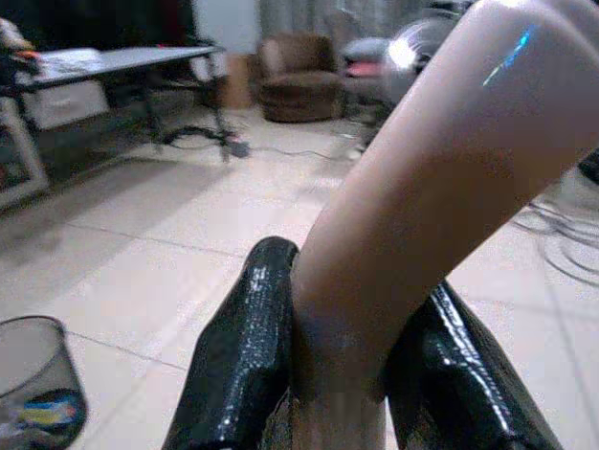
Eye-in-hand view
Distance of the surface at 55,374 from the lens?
Approx. 811mm
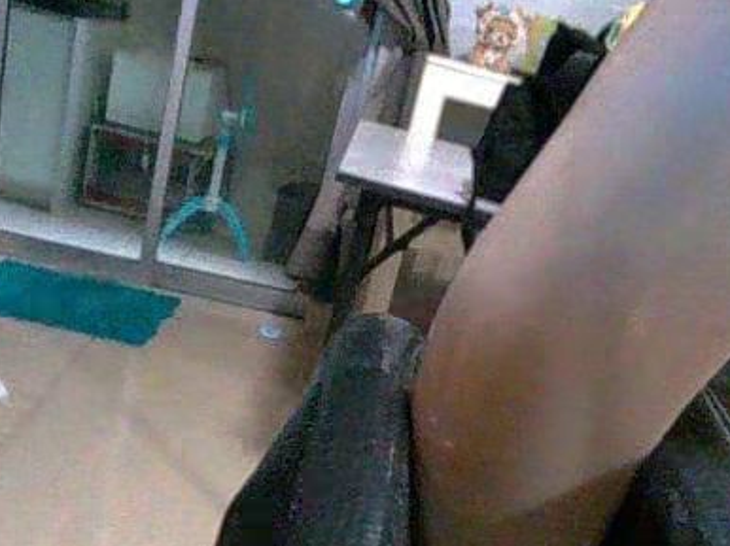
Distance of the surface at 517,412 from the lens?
Approx. 60mm
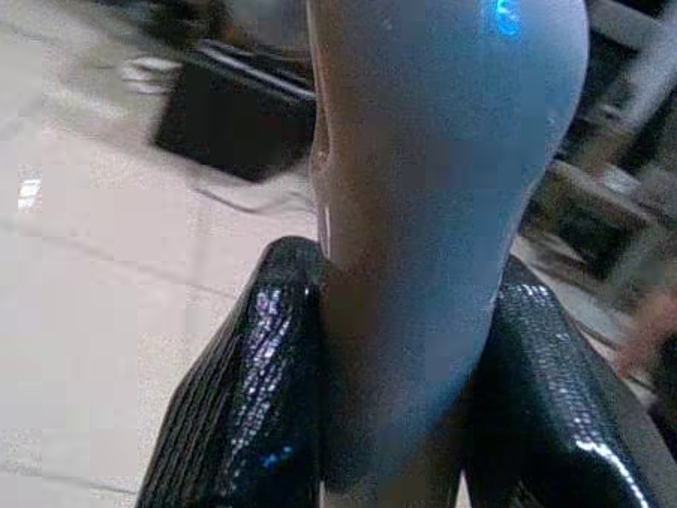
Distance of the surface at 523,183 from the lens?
Approx. 61mm
